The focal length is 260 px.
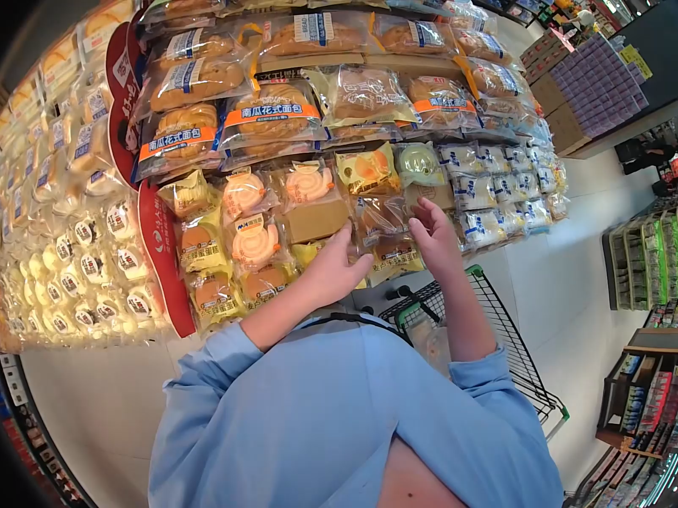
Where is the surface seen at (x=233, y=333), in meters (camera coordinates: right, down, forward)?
(-0.148, 0.109, 0.329)

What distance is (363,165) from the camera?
0.460 metres

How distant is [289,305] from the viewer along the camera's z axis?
0.346 metres

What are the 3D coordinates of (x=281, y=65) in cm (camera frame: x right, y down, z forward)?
(-10.3, -30.9, 34.1)

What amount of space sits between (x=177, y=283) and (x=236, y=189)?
201 mm

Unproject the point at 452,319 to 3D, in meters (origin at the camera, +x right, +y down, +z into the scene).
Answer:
(0.191, 0.113, 0.405)

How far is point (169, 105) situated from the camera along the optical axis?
29.2 centimetres

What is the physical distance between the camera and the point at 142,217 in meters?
0.312

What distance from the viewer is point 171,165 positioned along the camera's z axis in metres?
0.331

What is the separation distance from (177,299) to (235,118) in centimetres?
31.1

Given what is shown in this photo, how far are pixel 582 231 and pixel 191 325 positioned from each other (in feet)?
9.963

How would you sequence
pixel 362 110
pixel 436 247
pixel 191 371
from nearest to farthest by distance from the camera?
pixel 191 371 < pixel 362 110 < pixel 436 247

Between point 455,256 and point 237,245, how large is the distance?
0.361m

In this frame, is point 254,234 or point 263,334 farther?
point 254,234

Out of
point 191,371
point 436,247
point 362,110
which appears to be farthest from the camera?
point 436,247

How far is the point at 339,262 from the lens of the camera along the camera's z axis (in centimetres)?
36.4

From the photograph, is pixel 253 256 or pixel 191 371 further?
pixel 253 256

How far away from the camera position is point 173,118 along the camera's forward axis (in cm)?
30.7

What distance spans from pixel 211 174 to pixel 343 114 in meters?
0.265

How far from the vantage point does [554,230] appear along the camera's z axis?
5.666ft

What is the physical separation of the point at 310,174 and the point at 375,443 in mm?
413

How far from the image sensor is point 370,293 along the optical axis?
1.524 metres

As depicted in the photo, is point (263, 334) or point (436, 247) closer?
point (263, 334)
